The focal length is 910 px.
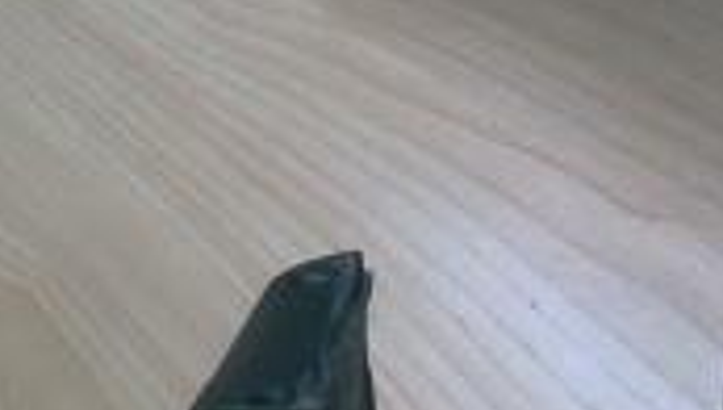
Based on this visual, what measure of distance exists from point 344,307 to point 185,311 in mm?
153

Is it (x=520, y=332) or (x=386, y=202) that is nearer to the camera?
(x=520, y=332)

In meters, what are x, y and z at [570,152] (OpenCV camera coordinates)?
(0.052, -0.013, 0.223)

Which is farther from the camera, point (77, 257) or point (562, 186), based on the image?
point (77, 257)

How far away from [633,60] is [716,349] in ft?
0.28

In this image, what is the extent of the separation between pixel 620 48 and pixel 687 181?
0.05 metres

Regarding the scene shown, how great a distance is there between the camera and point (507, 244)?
0.21 m

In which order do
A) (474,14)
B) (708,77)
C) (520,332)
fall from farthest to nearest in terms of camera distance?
1. (474,14)
2. (708,77)
3. (520,332)

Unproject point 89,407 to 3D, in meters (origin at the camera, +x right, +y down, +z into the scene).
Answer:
(-0.067, 0.051, 0.232)

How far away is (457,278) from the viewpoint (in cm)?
21.3

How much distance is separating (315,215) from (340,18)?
0.244 feet

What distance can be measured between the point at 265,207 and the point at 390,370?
0.217 ft

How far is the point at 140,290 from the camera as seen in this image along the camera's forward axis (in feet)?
0.82

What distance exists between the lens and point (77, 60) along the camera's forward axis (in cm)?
32.3

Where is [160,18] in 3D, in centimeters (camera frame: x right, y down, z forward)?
(-6.5, -6.2, 32.0)

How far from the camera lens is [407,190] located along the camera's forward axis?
23.5cm

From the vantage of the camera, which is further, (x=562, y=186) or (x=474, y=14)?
(x=474, y=14)

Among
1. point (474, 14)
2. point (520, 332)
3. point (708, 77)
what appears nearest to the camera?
point (520, 332)

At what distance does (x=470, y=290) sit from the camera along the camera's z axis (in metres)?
0.21

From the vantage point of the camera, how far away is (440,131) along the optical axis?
9.55 inches

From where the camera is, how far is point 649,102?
223 millimetres

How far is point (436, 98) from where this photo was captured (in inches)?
9.88

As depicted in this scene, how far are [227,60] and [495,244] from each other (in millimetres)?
120
